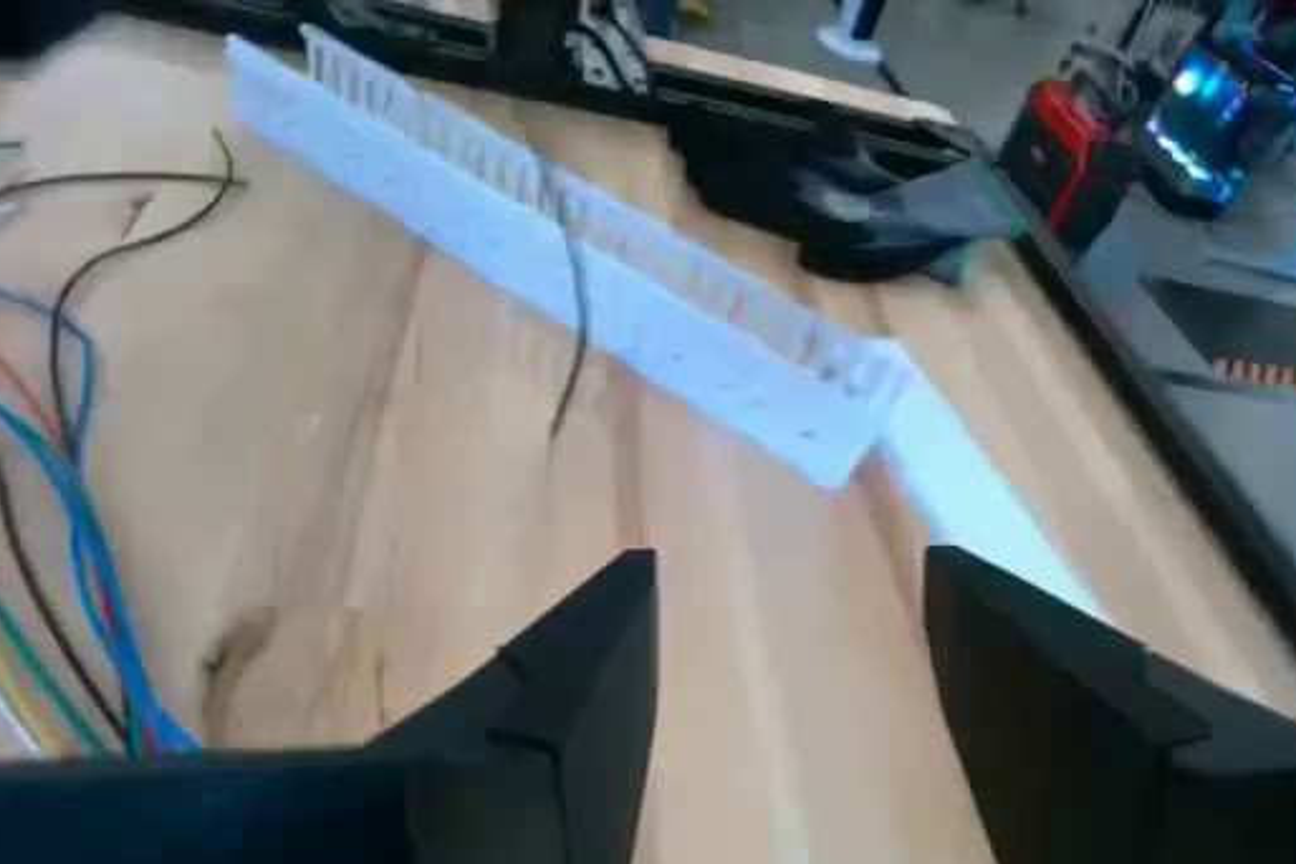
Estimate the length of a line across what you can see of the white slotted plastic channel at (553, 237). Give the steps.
Physical span ≈ 6.8 cm
Opposite edges: (517, 297), (587, 183)
Span in pixels = √((587 - 517)² + (297 - 183)²) = 134 px
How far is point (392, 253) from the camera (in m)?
0.41
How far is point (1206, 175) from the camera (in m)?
3.08
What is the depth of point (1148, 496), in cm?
44.2
